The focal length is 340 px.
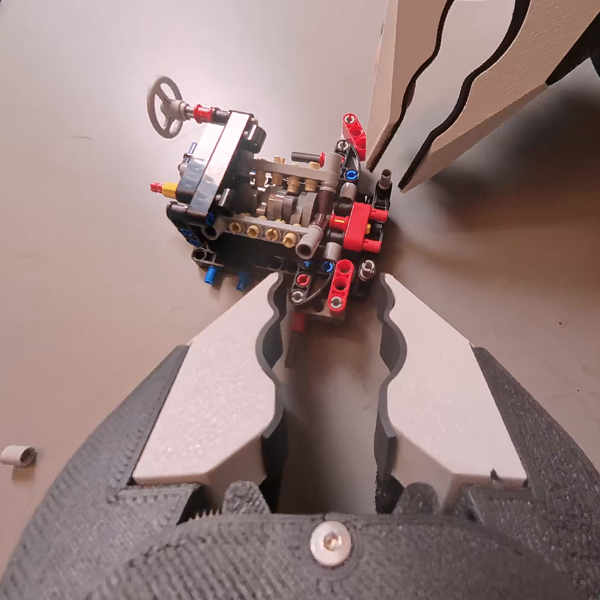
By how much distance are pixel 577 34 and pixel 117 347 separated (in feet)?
0.716

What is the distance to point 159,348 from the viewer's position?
0.544 feet

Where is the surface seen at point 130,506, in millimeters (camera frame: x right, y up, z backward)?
(-28, -35, -60)

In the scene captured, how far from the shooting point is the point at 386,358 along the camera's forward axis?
0.109 metres

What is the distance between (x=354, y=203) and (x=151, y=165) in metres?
0.123

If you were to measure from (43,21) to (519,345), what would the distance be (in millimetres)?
354

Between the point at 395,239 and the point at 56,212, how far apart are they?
0.179 meters

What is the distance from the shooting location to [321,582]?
0.148 ft

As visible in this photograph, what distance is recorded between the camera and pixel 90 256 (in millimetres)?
186

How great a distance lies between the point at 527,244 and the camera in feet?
0.549

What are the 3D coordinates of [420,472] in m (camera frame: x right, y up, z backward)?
(0.024, -0.034, -0.065)

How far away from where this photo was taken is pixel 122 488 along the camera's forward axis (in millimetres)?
63

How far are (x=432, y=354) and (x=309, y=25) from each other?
0.248 metres

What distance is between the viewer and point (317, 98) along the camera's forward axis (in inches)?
8.36

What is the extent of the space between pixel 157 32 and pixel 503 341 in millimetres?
285

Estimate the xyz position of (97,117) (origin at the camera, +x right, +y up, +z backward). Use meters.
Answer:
(-0.117, 0.107, -0.219)

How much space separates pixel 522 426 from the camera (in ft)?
0.220

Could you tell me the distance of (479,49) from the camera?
21.7 cm

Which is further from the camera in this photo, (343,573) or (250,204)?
(250,204)
